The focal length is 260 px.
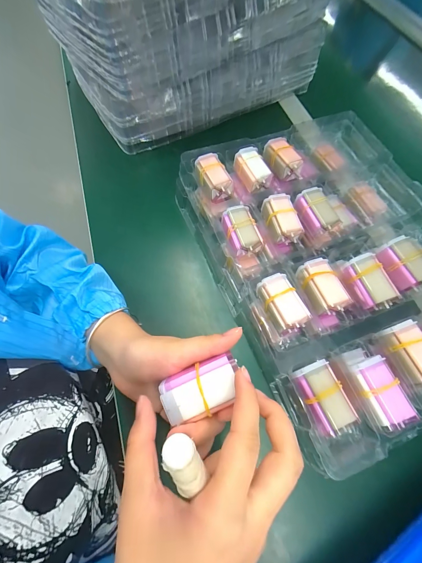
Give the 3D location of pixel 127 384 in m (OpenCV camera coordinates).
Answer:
(-0.073, 0.090, 0.224)

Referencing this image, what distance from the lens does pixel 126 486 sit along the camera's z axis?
0.498 ft

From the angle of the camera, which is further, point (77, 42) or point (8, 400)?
point (77, 42)

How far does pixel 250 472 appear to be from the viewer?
138 mm

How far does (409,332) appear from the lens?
255 mm

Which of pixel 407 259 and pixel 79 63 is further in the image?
pixel 79 63

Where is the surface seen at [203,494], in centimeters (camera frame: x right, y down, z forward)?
(-0.4, 11.3, 13.6)

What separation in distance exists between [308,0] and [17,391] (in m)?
0.68

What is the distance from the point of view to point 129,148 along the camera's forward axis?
43.2 cm

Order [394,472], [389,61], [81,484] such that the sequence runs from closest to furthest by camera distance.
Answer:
[81,484], [394,472], [389,61]

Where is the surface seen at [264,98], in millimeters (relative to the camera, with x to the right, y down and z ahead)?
(103, -355, 497)

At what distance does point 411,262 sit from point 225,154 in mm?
274

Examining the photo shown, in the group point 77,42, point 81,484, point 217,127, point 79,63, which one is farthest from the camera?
point 217,127

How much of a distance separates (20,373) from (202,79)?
46.2 centimetres

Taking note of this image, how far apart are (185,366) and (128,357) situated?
0.05 metres

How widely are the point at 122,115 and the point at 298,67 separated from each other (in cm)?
35.6

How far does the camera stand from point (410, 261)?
286 mm

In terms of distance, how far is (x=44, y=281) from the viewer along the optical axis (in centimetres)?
25.0

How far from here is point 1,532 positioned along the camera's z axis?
5.25 inches

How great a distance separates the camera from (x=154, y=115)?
0.40m

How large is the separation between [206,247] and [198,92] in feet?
0.88

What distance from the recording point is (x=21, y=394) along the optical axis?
6.87 inches

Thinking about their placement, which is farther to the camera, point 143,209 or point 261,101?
point 143,209
